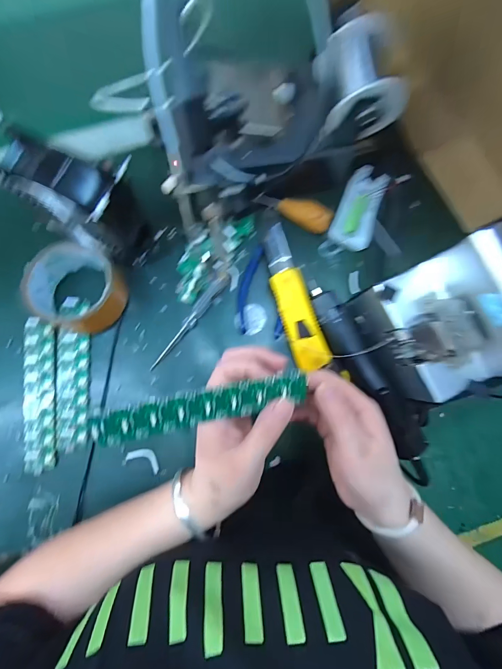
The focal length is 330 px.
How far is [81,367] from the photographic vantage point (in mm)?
363

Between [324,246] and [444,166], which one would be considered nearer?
[324,246]

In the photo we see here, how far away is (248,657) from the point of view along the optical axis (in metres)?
0.20

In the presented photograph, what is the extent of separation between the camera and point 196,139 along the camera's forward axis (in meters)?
0.22

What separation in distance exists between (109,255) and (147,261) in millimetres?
41

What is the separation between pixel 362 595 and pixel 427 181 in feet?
1.43

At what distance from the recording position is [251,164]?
13.16 inches

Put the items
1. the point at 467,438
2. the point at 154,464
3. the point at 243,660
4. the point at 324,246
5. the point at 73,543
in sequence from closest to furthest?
the point at 243,660, the point at 73,543, the point at 154,464, the point at 324,246, the point at 467,438

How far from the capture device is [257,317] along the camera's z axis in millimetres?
384

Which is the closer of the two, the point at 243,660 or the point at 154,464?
the point at 243,660

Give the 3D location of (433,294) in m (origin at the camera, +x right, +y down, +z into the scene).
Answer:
(0.171, -0.037, 0.307)

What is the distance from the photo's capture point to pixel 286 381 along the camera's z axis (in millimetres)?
252

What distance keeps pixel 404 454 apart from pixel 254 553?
0.614ft

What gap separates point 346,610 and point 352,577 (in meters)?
0.03

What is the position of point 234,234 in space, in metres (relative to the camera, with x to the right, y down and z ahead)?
(-0.019, -0.115, 0.380)

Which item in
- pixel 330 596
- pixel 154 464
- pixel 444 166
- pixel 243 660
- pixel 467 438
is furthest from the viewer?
pixel 467 438

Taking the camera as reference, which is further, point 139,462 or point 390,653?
point 139,462

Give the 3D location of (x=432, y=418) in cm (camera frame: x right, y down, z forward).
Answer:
(59.2, 27.5, 107.5)

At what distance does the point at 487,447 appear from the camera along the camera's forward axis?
1098 millimetres

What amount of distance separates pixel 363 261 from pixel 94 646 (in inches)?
16.12

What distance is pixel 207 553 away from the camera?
26.2 centimetres

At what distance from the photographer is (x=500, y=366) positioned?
0.29 meters

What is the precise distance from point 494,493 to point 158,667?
4.203ft
